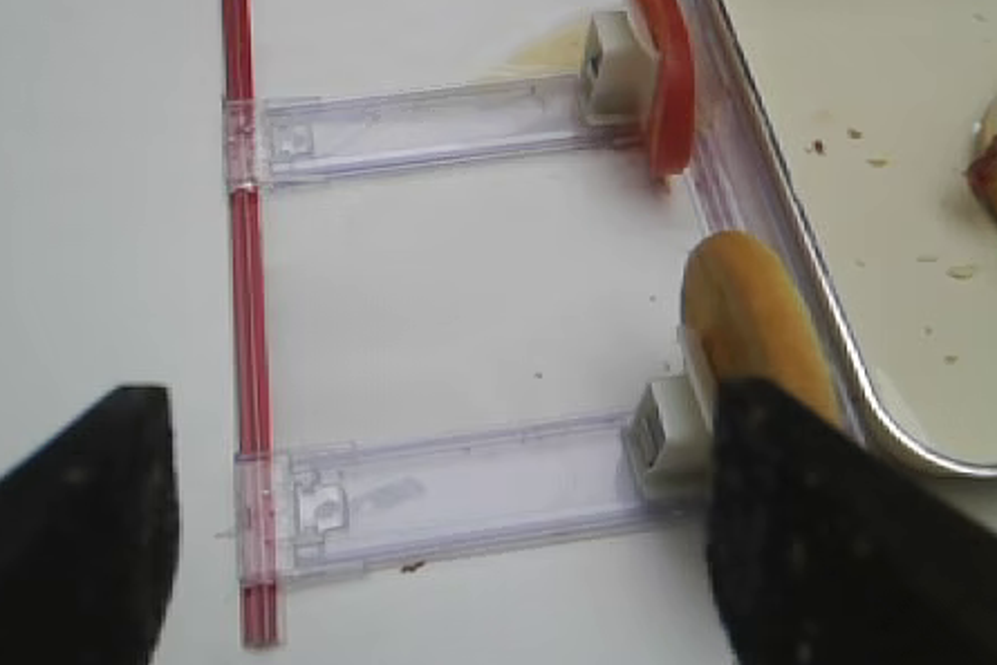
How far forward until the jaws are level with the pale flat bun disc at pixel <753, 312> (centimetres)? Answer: 12.4 cm more.
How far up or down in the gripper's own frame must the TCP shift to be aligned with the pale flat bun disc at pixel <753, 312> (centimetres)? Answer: Shift 4.5 cm down.
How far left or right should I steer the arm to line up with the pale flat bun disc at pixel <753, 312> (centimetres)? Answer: Something like 7.3 cm right.
